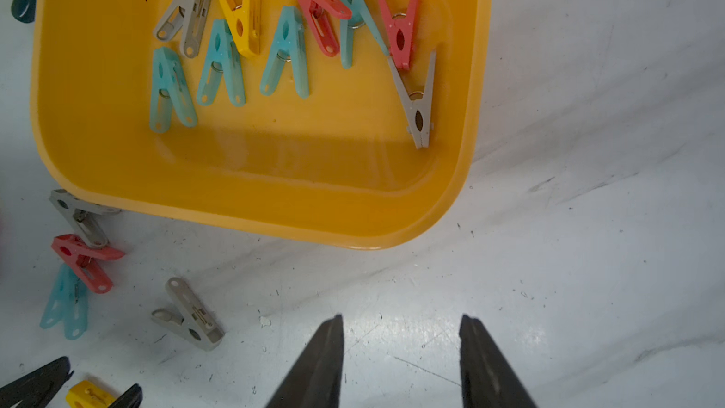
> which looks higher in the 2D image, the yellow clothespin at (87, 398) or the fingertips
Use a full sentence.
The fingertips are higher in the 2D image.
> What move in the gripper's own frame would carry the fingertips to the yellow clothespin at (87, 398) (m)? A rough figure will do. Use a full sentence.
Move the gripper 0.24 m to the left, 0.17 m down and 0.07 m forward.
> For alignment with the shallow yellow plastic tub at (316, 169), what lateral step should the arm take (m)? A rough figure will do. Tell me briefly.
Probably 0.06 m to the left.
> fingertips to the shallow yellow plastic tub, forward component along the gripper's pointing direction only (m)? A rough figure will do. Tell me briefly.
That'd be 0.12 m.
